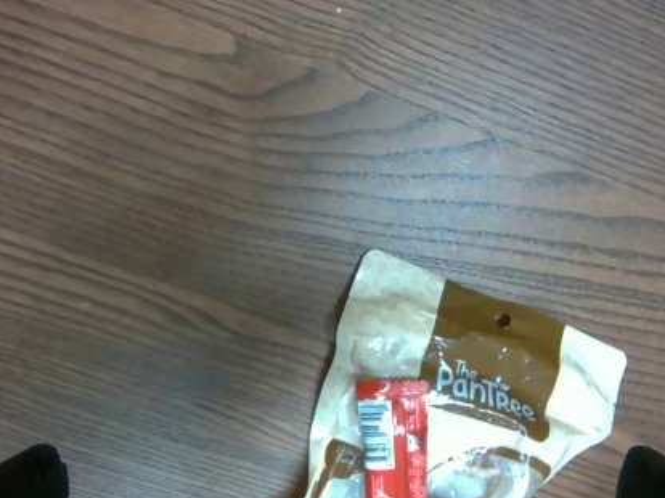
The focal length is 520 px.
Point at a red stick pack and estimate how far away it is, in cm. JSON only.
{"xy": [391, 399], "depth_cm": 24.4}
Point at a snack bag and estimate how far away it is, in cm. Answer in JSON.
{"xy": [519, 375], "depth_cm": 25.6}
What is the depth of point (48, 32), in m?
0.238
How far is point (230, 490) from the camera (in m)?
0.279
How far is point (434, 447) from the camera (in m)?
0.250
